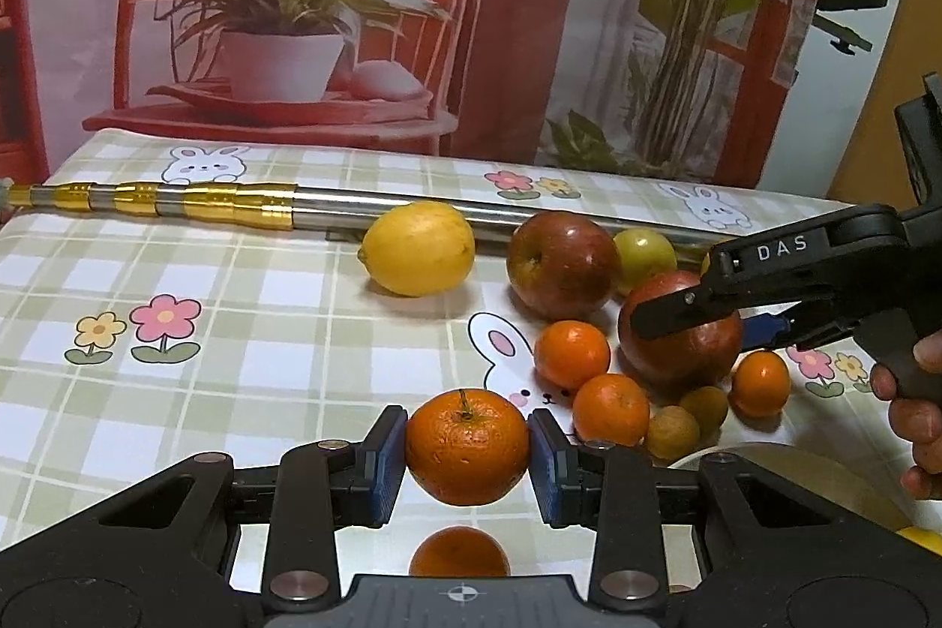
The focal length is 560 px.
If the image were flipped so that up becomes down, which side of the lemon @ [418, 248] would the orange @ [572, 353] be on, left or right?
=> Right
If this photo were rotated 90 degrees counterclockwise, would the lemon @ [418, 248] end up above or below the orange @ [572, 353]?
=> Below
